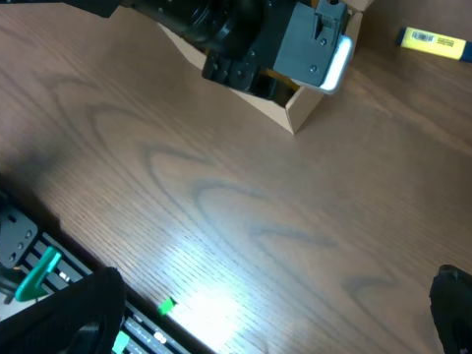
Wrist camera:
Describe the move, relative to the hand, that would put the fingertips at the highlighter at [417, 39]. I need it in cm.
=> 18.4 cm right / 6.1 cm up / 37.6 cm forward
For alignment with the box at [290, 114], what lateral step should the arm take in cm?
=> 1.7 cm right
How far in the gripper's pointing direction does the box at [290, 114] lie beyond the fingertips in cm?
=> 28.0 cm
